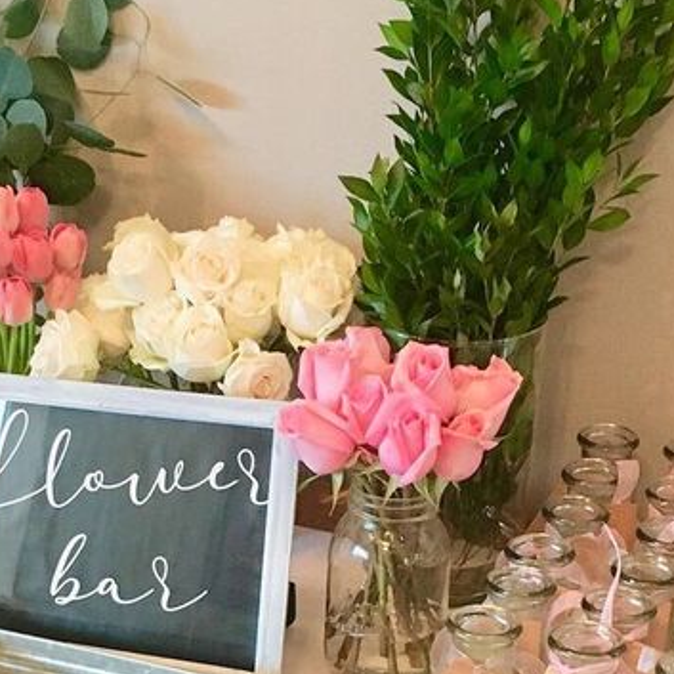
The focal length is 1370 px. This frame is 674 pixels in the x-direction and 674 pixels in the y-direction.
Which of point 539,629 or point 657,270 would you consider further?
point 657,270

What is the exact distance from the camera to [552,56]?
1.10 m

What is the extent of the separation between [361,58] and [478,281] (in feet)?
0.86

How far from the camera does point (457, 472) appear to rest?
3.18 ft

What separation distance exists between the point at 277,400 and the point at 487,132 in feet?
0.89

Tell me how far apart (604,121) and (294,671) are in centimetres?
50

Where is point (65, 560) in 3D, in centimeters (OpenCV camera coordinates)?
(-22, 18, 107)

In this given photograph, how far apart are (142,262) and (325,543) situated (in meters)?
0.36

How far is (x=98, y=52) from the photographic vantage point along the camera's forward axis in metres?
1.33

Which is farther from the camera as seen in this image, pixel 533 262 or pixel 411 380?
pixel 533 262

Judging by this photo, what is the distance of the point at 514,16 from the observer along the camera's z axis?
1137 millimetres

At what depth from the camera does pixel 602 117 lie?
3.71 feet

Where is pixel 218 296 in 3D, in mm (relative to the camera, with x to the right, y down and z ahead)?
(-92, -31, 1067)

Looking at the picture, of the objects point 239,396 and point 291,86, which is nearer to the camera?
point 239,396

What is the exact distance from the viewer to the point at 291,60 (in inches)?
50.8

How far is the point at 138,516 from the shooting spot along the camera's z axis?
106 cm

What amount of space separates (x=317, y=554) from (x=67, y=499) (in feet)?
0.95

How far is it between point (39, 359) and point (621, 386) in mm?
530

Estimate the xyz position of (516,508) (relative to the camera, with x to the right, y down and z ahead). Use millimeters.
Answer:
(159, 153, 1225)

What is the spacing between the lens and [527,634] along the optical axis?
0.98 meters

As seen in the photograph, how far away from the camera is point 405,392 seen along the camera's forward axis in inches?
37.2
